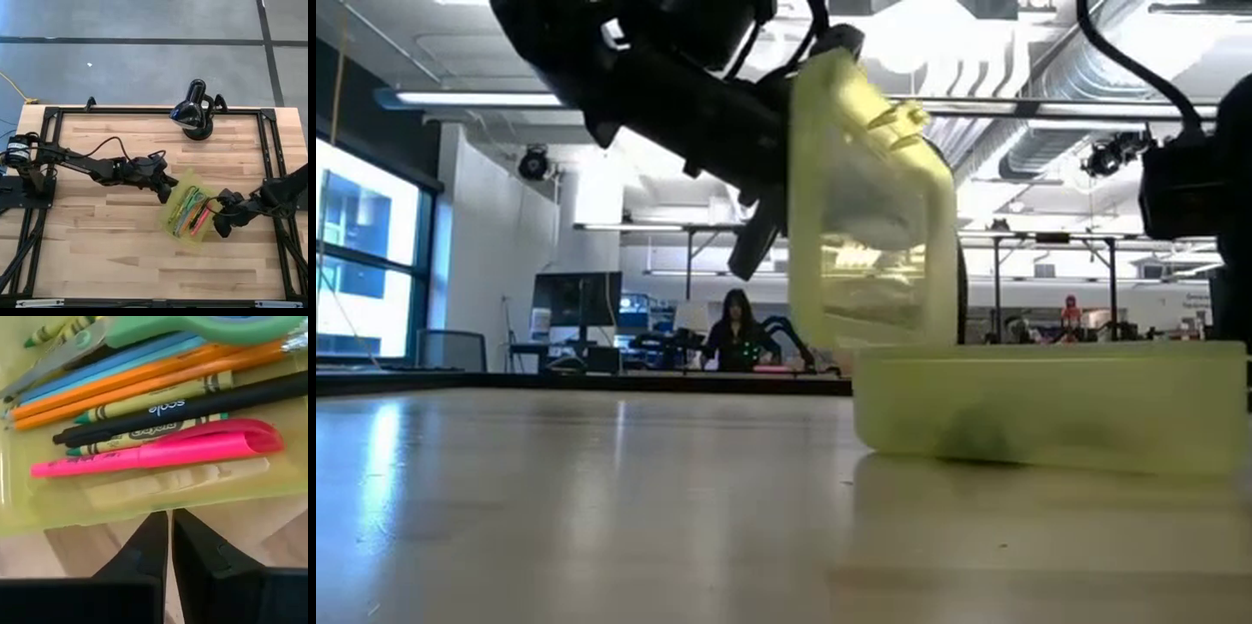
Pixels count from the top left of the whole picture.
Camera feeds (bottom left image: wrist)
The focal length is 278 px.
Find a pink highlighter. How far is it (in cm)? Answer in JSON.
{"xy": [151, 452], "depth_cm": 12.8}
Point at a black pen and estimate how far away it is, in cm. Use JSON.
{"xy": [203, 405], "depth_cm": 12.0}
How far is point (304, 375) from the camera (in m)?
0.10
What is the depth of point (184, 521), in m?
0.09
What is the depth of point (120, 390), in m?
0.14
